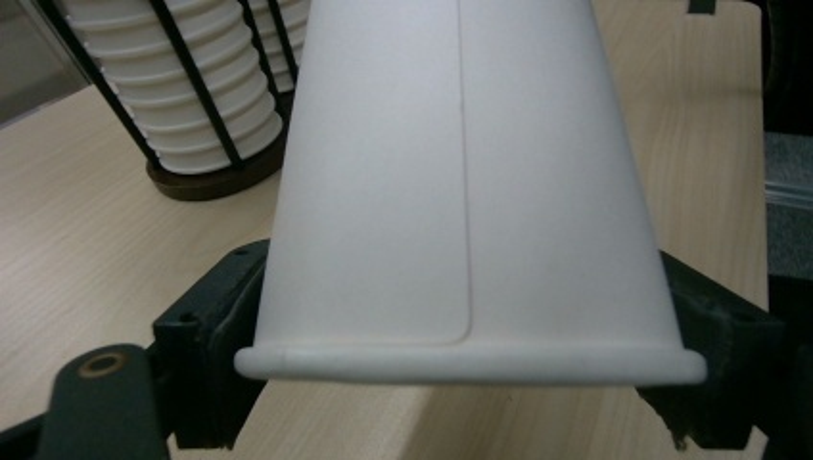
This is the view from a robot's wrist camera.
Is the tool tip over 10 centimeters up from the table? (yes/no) No
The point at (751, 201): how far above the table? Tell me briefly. It's 0.0 centimeters up.
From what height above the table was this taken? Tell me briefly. The camera is at 15.6 centimeters.
